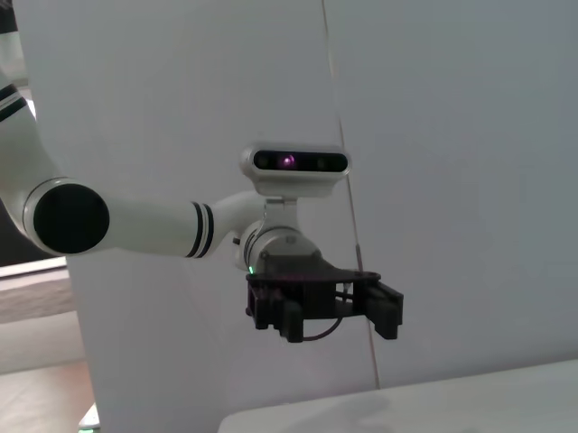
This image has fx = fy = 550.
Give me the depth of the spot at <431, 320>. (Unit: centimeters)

Approximately 77.2 cm.

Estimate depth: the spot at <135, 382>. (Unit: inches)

29.9 in.

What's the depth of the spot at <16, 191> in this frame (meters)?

It's about 0.443 m away.

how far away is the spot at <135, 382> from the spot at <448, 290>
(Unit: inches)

The distance is about 17.8 in.

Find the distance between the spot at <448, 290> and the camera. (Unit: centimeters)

That's 76.9 cm.

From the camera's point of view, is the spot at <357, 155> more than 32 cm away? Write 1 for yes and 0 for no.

1

